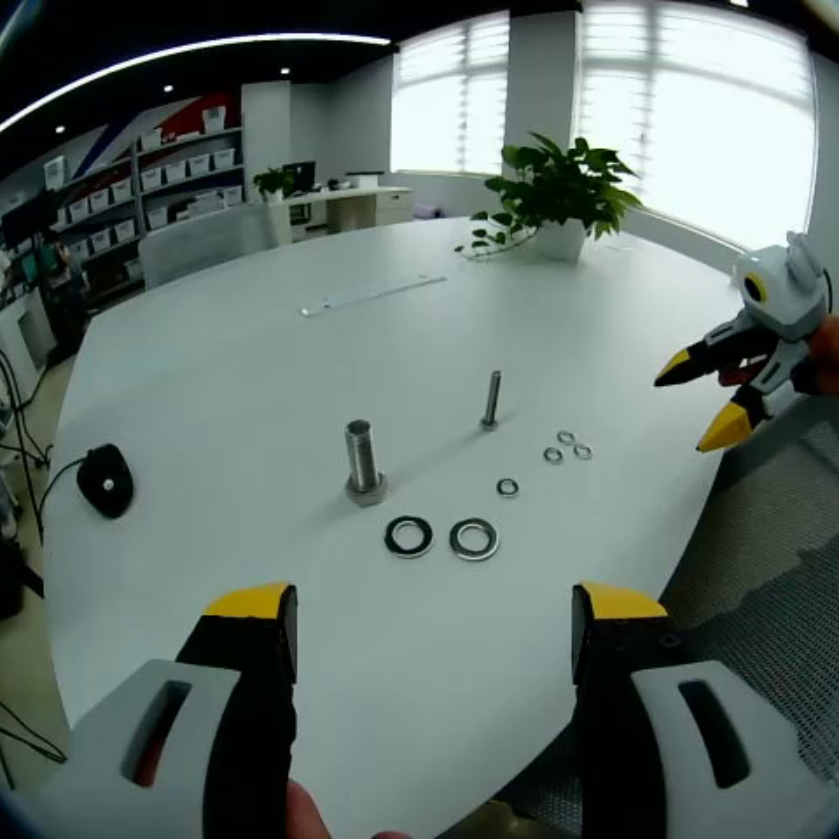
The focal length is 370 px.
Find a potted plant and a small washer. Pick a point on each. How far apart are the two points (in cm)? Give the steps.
Potted plant: pixel (563, 200), depth ≈ 77.5 cm
Small washer: pixel (399, 523), depth ≈ 27.7 cm
Difference across the image ≈ 76.3 cm
Depth difference = 77.5 - 27.7 = 49.8 cm
Total distance = √(difference across the image² + depth difference²) = √(76.3² + 49.8²) = 91.1 cm
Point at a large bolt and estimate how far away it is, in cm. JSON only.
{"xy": [364, 488], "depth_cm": 27.5}
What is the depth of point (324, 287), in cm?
67.4
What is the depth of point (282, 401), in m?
0.391
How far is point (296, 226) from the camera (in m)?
3.140
